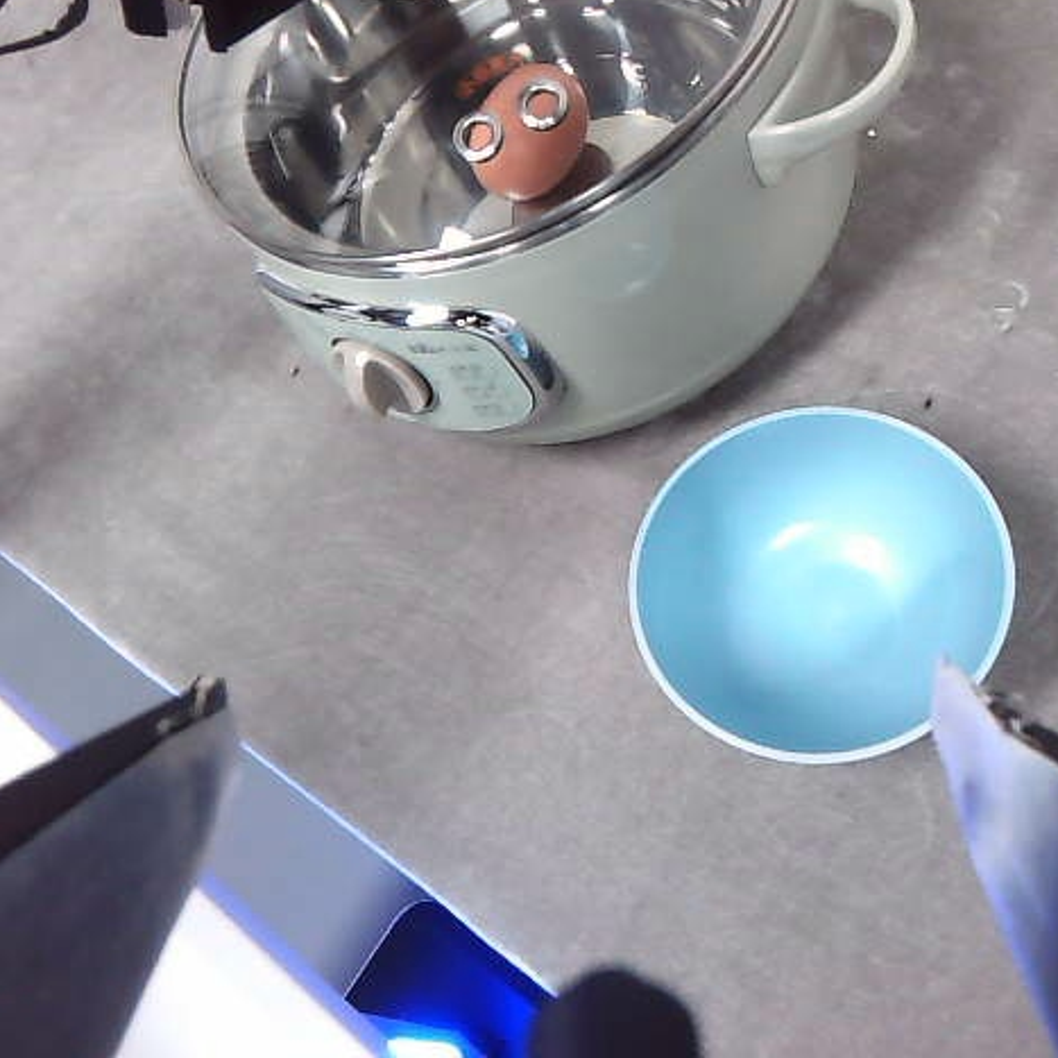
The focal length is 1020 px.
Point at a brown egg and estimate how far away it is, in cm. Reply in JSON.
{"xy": [533, 134], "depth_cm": 40.0}
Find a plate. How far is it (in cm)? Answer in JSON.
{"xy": [823, 583], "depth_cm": 37.4}
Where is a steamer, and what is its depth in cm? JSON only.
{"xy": [601, 288], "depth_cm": 33.2}
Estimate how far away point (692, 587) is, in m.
0.367
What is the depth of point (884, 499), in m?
0.360
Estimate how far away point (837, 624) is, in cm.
36.8
